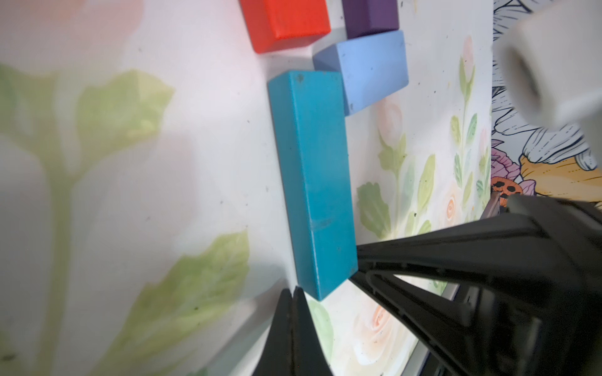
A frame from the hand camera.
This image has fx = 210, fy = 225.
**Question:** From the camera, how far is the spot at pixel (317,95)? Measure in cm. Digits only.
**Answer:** 8.3

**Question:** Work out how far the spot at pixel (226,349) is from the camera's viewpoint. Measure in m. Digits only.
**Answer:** 0.086

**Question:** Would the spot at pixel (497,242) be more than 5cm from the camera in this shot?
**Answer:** Yep

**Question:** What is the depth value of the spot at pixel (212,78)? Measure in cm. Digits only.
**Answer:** 7.2

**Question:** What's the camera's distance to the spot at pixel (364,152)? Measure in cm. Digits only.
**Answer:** 13.0

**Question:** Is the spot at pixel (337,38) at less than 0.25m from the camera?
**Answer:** Yep

